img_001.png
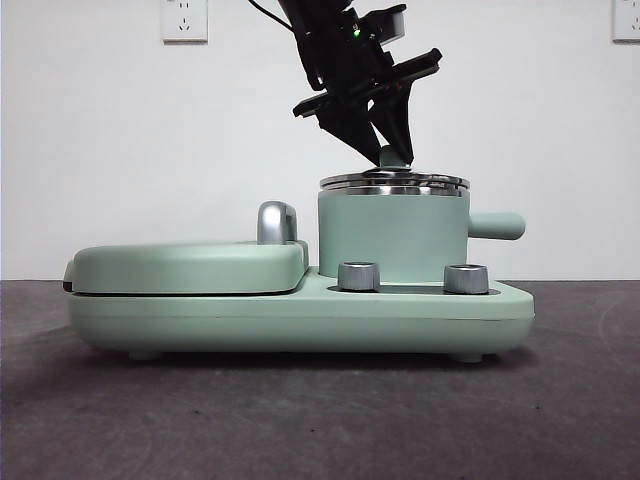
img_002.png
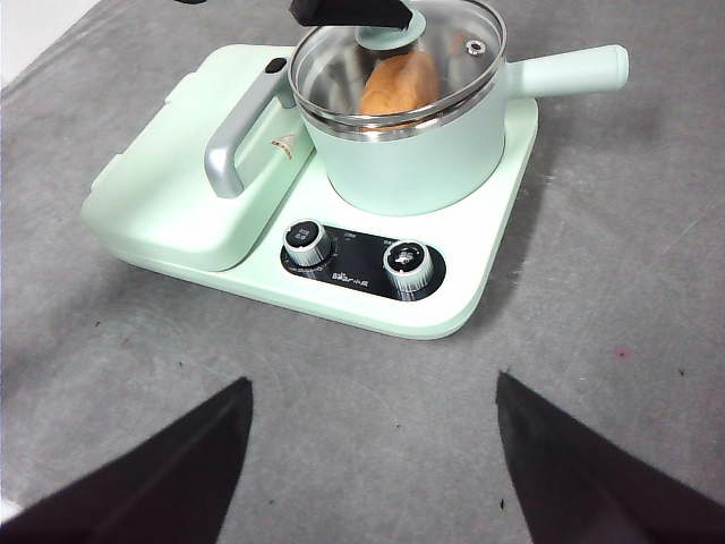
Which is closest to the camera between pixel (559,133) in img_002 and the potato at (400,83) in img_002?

the potato at (400,83) in img_002

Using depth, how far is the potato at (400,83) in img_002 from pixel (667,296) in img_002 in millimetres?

approximately 247 mm

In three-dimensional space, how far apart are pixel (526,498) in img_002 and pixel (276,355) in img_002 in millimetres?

approximately 335 mm

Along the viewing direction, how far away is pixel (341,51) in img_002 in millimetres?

approximately 393 mm

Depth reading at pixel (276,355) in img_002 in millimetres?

approximately 419 mm

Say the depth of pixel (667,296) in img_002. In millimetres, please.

approximately 374 mm

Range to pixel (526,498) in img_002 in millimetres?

approximately 103 mm

